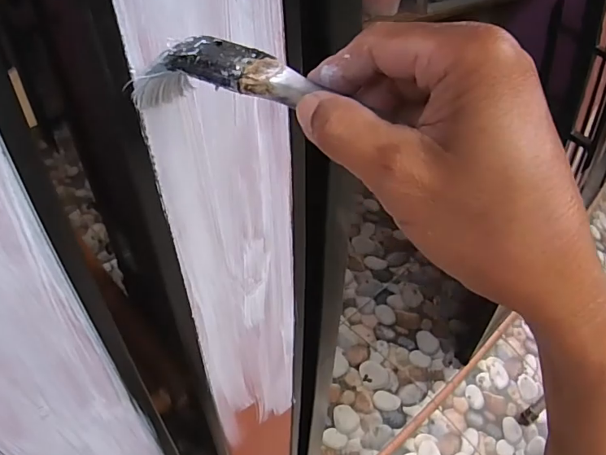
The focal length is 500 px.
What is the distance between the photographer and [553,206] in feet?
0.429

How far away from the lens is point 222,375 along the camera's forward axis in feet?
1.396

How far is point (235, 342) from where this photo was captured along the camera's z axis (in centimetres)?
41.1

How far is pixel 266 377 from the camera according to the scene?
491mm

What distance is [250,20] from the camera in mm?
255

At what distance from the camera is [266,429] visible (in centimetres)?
57.0

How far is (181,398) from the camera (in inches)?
15.50

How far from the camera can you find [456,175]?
0.447ft

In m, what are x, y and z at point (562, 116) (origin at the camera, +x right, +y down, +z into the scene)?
(0.535, -0.247, 0.916)

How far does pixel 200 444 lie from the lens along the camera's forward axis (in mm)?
474
